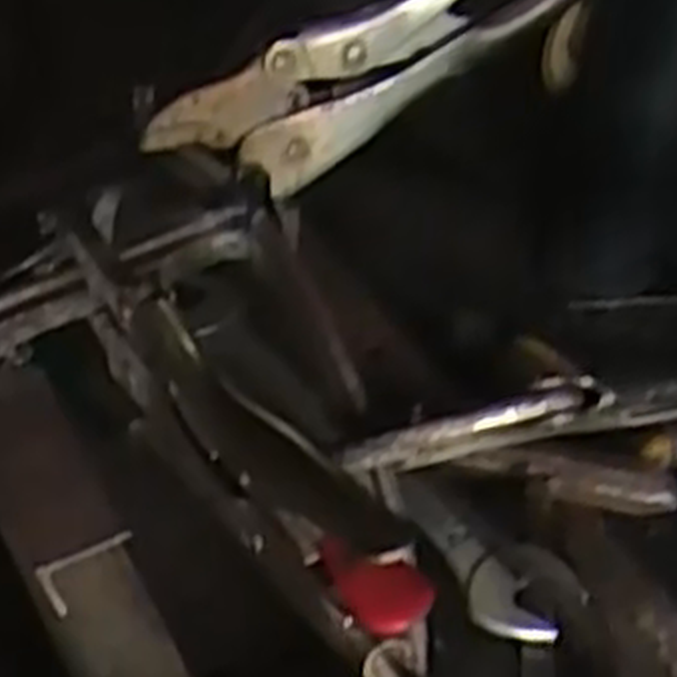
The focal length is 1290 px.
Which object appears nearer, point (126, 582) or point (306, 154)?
point (126, 582)

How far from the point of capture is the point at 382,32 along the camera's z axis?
1.378ft

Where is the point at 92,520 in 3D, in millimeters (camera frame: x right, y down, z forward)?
(-63, 47, 328)

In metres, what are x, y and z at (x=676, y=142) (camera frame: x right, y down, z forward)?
(0.124, -0.072, 0.499)

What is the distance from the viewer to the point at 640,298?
566mm

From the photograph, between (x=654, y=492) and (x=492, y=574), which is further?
(x=654, y=492)

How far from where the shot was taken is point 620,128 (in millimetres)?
510

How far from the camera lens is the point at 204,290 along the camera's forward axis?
52.3 centimetres

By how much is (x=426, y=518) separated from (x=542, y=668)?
6.3cm

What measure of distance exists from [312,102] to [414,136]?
0.613 feet

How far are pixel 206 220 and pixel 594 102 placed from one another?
0.700ft

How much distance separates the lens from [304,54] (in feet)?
1.348

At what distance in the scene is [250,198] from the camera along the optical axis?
0.381 meters

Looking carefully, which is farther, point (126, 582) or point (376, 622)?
point (126, 582)

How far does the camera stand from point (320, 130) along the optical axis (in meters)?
0.421

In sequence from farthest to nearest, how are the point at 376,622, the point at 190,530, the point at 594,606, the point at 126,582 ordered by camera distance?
the point at 190,530 → the point at 594,606 → the point at 126,582 → the point at 376,622

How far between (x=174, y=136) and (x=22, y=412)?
10.5 cm

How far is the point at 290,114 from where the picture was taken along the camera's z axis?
1.372ft

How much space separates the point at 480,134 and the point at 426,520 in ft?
0.733

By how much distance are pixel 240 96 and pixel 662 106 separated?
0.170m

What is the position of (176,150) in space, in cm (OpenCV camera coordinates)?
(-5.1, -5.9, 40.7)

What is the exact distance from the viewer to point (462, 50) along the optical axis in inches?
16.86

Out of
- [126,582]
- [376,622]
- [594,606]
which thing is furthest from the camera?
[594,606]
